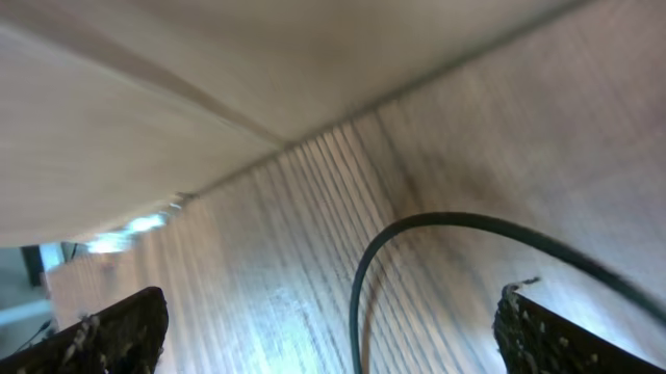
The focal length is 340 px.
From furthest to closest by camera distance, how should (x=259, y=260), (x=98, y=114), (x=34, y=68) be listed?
(x=259, y=260), (x=98, y=114), (x=34, y=68)

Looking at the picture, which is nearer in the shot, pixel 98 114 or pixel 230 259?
pixel 98 114

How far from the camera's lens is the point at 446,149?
165mm

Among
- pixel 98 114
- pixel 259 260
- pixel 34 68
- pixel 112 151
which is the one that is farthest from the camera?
pixel 259 260

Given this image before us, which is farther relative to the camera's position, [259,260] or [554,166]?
[259,260]

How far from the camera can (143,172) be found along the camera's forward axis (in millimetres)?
150

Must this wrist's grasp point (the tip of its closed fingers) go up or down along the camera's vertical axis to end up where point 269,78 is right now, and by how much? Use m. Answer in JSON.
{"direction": "up", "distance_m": 0.072}

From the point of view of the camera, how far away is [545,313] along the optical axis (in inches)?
3.02

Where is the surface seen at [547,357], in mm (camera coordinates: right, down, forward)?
(47, 37, 73)

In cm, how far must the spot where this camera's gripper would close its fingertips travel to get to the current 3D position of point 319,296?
8.8

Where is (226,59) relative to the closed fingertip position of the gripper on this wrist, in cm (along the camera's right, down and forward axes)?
(-3.1, -7.2, 0.6)

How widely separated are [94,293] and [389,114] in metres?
0.223

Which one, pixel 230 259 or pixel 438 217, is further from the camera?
pixel 230 259

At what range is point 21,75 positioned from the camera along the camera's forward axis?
0.078m

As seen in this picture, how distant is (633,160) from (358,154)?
0.120 m

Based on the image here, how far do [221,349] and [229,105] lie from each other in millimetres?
145

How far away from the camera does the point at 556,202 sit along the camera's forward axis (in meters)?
0.150

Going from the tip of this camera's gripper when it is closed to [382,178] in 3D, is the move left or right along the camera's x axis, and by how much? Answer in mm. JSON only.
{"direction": "right", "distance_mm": 25}

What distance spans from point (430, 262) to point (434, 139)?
0.197ft

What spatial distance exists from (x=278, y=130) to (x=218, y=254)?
86mm

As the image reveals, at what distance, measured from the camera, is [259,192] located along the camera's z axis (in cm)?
19.2

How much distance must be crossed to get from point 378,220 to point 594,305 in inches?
3.95

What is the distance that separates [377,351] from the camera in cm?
16.9

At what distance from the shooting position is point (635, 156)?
143 millimetres

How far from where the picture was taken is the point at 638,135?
143 millimetres

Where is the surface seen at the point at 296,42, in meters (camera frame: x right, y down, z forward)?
(-0.012, -0.045, 0.105)

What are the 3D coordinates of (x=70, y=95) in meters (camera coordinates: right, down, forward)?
(-0.071, -0.025, 0.090)
